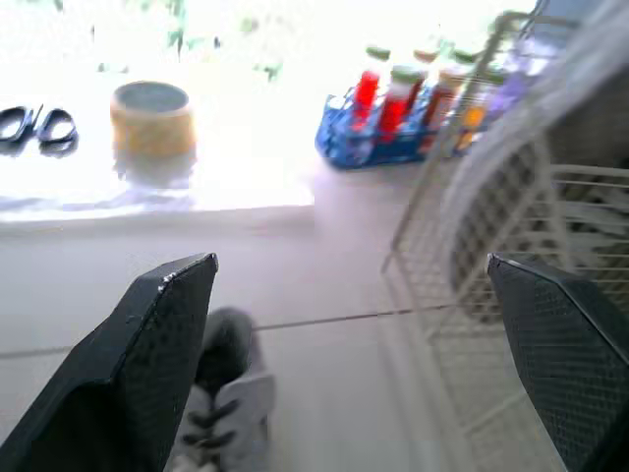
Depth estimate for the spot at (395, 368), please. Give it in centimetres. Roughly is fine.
30 cm.
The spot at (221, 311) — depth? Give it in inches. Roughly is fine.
9 in.
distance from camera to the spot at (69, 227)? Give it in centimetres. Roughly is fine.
34 cm.
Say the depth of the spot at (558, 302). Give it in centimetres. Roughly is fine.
7 cm.
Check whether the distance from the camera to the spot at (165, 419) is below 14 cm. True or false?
True.
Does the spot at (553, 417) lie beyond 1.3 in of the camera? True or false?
True.
